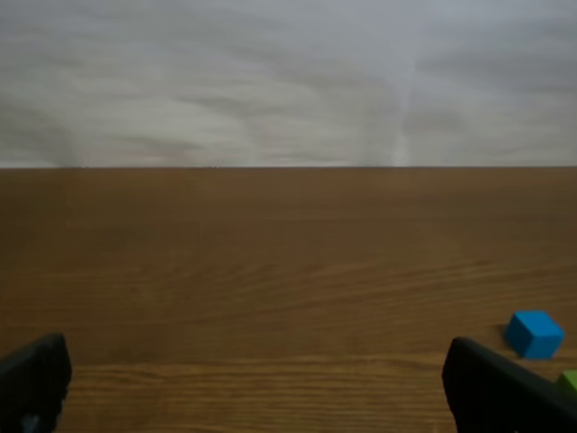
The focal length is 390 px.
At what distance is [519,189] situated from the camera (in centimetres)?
62.3

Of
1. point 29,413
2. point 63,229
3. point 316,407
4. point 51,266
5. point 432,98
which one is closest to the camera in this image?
point 29,413

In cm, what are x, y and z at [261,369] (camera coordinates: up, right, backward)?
(-11.9, -2.1, -30.1)

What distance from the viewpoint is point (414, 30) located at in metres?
0.57

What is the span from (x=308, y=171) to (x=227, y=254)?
0.858ft

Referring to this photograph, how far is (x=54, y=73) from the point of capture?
528 mm

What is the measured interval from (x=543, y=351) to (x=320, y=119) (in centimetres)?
41.8

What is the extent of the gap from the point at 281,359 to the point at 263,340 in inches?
0.92

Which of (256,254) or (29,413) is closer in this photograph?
(29,413)

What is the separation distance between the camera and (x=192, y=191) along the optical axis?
0.56 metres

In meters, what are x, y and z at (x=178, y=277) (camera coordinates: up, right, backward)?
(-0.062, -0.112, -0.389)

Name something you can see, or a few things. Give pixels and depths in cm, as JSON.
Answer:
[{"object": "plain white wall", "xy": [261, 72], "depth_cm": 57.1}]

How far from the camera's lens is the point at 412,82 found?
608 millimetres

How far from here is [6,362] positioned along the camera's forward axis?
7.3cm

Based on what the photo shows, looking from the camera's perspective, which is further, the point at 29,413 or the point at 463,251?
the point at 463,251

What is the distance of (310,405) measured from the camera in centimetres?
28.0

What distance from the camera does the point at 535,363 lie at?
1.082 feet

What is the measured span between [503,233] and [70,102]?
62.1 cm
